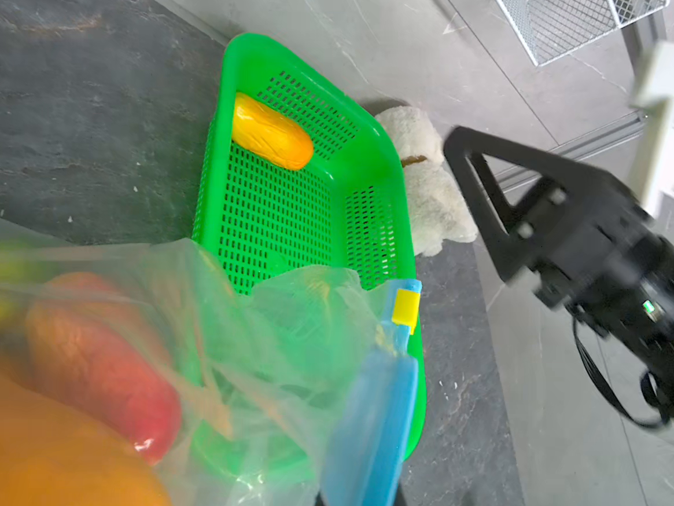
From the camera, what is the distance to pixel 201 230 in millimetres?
327

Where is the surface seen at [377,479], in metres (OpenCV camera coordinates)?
(0.008, 0.040, 0.076)

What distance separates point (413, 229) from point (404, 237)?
70 mm

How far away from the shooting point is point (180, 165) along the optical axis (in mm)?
392

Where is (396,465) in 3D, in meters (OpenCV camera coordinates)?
(0.012, 0.037, 0.075)

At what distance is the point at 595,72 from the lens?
1.997 ft

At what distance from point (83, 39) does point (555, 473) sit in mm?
946

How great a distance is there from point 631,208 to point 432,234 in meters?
0.391

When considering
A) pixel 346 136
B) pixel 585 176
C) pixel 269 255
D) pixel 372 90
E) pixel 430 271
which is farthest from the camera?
pixel 430 271

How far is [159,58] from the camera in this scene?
40.8 cm

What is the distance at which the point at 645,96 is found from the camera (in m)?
0.185

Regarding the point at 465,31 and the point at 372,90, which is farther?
the point at 372,90

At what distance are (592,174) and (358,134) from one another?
1.205ft

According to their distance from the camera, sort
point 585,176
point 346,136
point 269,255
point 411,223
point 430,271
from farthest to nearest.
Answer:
point 430,271, point 411,223, point 346,136, point 269,255, point 585,176

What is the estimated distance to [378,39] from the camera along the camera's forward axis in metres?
0.531

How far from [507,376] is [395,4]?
705mm

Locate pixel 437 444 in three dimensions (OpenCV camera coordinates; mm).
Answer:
(146, 256, 564)

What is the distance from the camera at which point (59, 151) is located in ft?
1.044

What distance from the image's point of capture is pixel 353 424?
3.25 inches

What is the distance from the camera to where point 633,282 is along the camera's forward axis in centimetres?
18.1

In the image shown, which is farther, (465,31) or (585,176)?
(465,31)

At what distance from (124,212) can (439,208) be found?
1.293 ft

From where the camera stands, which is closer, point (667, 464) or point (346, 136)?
point (346, 136)
